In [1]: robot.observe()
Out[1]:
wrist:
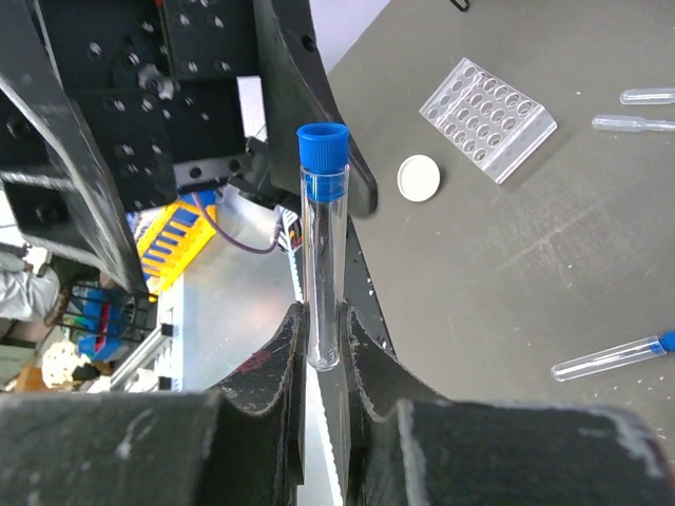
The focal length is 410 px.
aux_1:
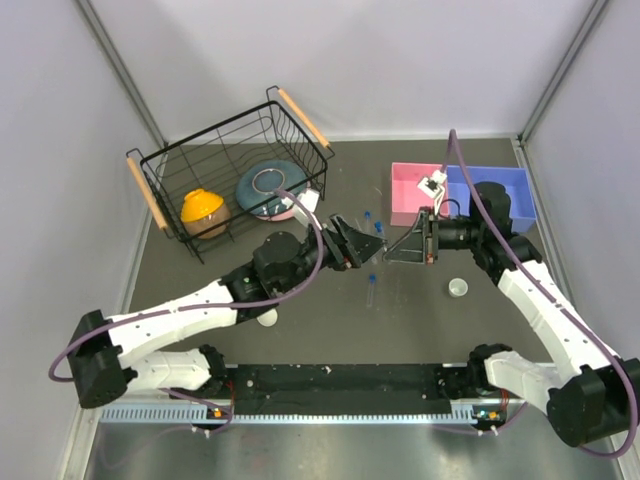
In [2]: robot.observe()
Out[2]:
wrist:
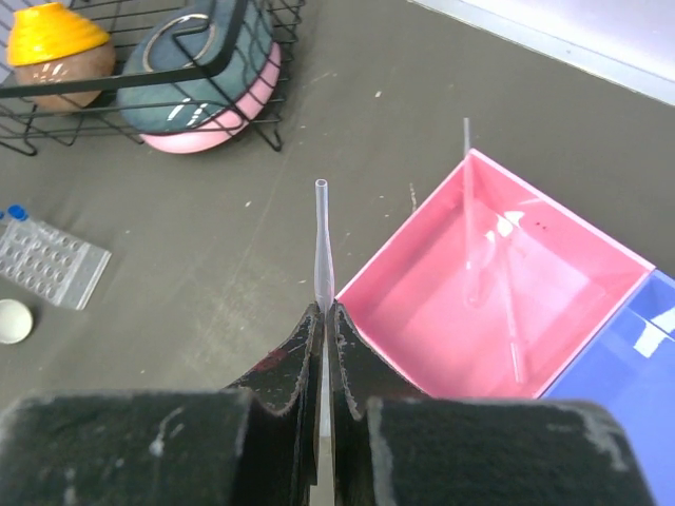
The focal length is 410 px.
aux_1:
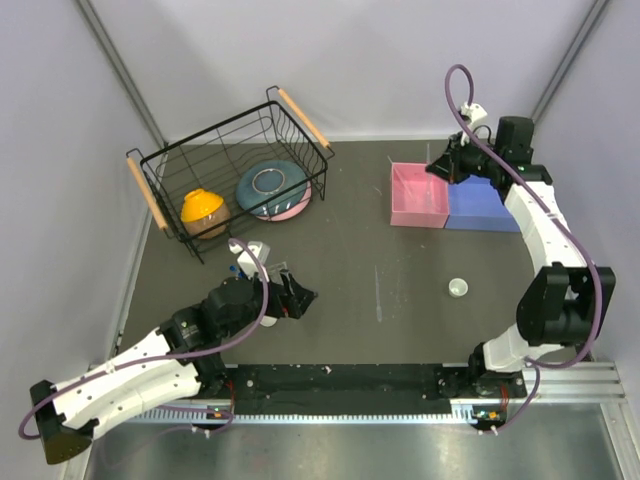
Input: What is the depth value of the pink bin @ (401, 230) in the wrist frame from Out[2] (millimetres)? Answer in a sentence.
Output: I'd say 326 mm.
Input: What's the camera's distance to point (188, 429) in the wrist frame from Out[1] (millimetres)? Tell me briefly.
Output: Looks like 32 mm.
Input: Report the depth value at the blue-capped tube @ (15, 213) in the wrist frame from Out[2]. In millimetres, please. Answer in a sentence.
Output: That's 434 mm.
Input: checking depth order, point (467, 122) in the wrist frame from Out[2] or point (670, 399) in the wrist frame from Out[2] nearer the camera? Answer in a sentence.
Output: Point (670, 399) in the wrist frame from Out[2] is nearer the lens.
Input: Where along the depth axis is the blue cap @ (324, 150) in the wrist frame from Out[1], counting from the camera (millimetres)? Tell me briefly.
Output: Depth: 100 mm.
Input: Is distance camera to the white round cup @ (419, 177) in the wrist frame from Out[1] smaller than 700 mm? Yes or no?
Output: yes
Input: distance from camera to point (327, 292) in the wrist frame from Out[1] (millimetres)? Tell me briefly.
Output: Around 125 mm.
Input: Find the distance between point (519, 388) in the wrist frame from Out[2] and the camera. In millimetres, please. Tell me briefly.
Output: Roughly 331 mm.
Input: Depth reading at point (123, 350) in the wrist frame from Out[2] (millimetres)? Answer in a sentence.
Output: Its depth is about 450 mm.
